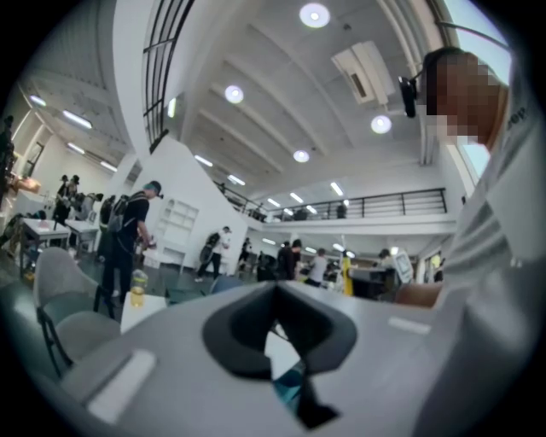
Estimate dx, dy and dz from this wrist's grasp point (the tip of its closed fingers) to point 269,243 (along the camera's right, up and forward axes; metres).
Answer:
(-0.341, -1.588, 7.964)

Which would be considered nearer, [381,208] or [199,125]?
[381,208]

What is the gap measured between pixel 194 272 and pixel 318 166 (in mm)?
6579

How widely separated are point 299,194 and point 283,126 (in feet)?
14.208

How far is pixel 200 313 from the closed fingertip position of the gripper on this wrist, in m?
0.074

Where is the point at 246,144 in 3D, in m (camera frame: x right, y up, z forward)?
(-1.393, 3.621, 5.767)

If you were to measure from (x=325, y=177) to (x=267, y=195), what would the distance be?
3805mm

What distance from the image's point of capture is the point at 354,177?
455.1 centimetres

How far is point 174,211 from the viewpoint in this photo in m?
3.048

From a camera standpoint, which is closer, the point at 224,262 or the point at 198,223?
the point at 198,223

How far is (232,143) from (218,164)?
2196 mm

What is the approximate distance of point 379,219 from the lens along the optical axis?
3158mm

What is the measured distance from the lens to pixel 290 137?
5.299 m

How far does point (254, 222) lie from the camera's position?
6.631 meters

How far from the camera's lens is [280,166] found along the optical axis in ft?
23.506

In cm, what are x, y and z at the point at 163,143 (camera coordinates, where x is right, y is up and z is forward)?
(-337.9, 226.2, 286.2)

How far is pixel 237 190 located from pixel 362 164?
26.296ft

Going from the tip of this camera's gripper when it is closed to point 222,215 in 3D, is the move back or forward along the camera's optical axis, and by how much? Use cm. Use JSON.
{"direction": "forward", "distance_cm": 404.2}

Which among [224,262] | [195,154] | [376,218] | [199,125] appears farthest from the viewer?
[195,154]

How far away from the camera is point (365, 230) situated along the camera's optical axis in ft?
11.133

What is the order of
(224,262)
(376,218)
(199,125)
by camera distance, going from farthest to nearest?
1. (199,125)
2. (224,262)
3. (376,218)

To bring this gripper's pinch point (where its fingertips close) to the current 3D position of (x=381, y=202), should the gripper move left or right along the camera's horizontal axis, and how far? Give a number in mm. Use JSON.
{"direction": "right", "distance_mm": 3542}

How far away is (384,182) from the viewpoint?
3.729m

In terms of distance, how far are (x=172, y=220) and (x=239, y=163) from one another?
5.588 m

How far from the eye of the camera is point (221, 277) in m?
1.308

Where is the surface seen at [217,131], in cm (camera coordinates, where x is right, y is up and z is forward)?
(-284.1, 428.1, 537.8)
